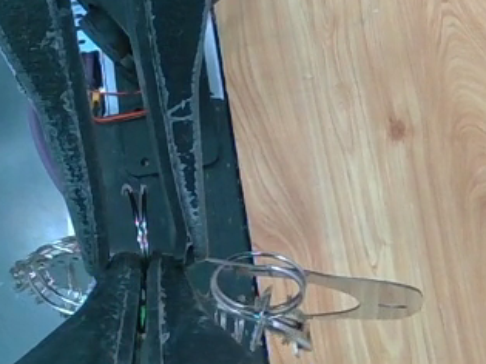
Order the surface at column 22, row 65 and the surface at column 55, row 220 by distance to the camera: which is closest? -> the surface at column 22, row 65
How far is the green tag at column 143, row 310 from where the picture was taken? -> 10.4 cm
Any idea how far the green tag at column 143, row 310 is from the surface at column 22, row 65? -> 4.4 cm
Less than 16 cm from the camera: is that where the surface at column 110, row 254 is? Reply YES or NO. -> YES
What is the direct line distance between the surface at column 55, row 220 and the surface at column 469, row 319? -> 29.7 cm
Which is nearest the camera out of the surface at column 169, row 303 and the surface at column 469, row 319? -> the surface at column 169, row 303
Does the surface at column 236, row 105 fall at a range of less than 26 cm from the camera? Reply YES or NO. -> NO
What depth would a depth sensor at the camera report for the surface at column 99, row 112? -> 50.1 cm
